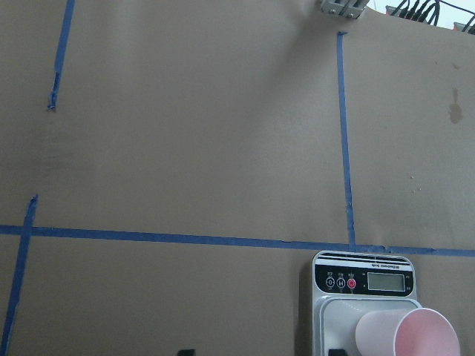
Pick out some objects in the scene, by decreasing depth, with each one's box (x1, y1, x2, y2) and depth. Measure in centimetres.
- white digital scale: [312, 251, 422, 356]; 43.5 cm
- pink cup: [356, 308, 460, 356]; 37.8 cm

